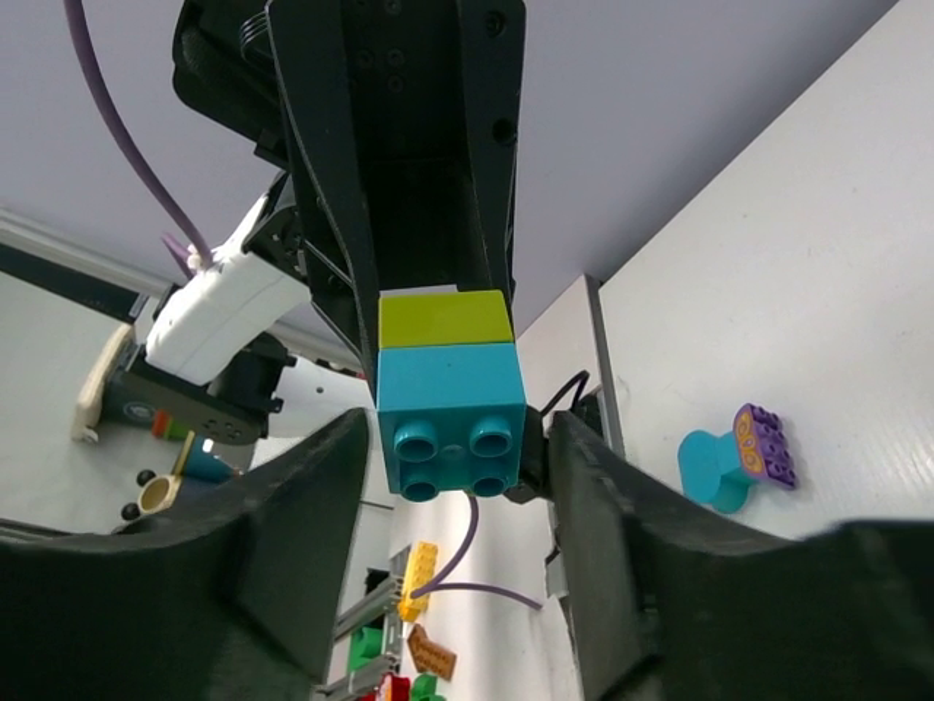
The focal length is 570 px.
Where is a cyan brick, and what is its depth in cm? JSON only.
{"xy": [450, 416], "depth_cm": 12.0}
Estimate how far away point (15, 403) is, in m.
2.372
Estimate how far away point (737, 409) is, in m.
0.487
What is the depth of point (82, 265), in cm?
74.2
